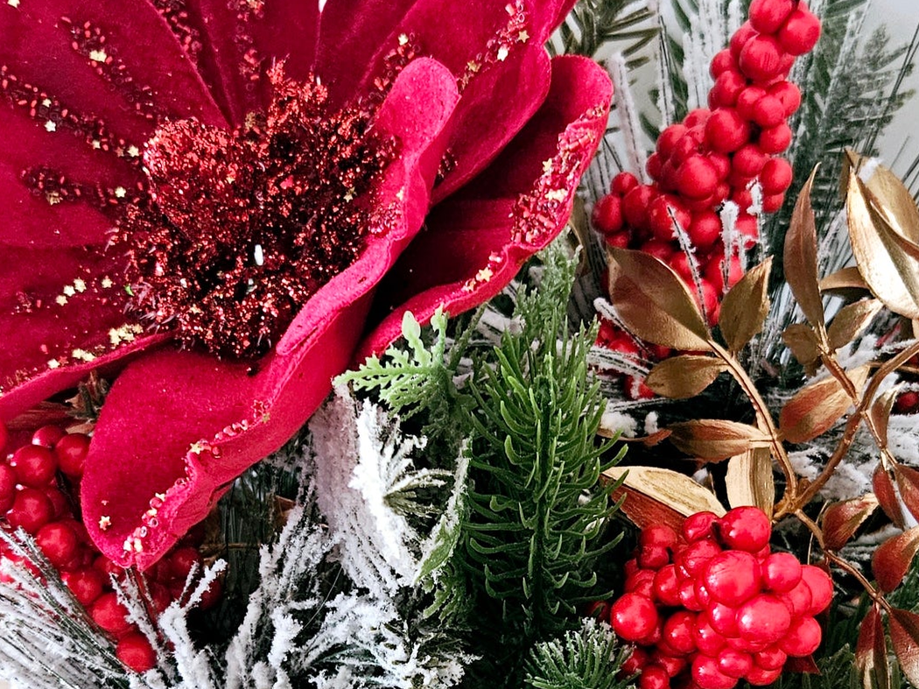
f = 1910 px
Prompt: What is the true length of the red flower petal located at 270,402, not its size in pixels?
Response: 10.6 cm.

Prompt: What's the actual width across the glitter flower center located at 251,216?
Response: 6.0 cm.

Prompt: Measure the straight-line distance from the red berry cluster located at 724,140 to the glitter flower center located at 251,216.
Response: 9.7 cm.

Prompt: As seen in the photo, which lies farther from the camera: the glitter flower center located at 251,216 or the red flower petal located at 270,402?
Response: The glitter flower center.

